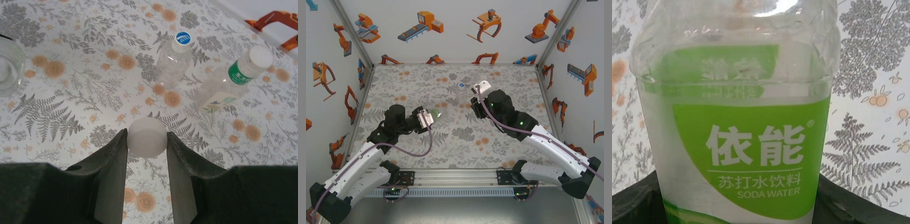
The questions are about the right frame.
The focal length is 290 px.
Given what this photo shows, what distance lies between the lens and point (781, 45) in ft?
0.235

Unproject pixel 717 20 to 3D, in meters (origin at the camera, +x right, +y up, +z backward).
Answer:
(-0.011, 0.023, -0.073)

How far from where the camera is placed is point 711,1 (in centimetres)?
7.5

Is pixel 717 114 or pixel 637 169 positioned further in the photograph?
pixel 637 169

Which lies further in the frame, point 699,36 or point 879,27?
point 879,27

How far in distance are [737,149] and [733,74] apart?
0.065ft

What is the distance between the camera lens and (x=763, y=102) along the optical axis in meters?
0.071

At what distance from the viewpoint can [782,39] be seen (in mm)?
72

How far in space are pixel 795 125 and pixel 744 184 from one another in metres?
0.023

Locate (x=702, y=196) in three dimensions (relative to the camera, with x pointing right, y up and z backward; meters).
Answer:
(-0.017, -0.025, -0.083)

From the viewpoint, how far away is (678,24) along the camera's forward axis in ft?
0.242

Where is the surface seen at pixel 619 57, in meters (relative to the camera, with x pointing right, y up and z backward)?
(-0.248, 0.096, -0.493)

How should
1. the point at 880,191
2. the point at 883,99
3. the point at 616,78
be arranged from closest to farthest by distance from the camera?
the point at 880,191
the point at 883,99
the point at 616,78

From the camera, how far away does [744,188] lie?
81 millimetres

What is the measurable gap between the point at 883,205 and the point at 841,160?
0.058 meters

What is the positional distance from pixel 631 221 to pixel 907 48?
0.316 m

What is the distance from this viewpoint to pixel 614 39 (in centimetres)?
51.0

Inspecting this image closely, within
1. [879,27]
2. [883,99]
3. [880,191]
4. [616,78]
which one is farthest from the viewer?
[616,78]

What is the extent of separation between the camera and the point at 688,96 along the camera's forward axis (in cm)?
7.1

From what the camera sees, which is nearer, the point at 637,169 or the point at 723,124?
the point at 723,124

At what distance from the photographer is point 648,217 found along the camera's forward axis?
0.084 meters

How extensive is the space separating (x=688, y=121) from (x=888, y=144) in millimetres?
266

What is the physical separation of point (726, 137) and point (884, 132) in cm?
26.1
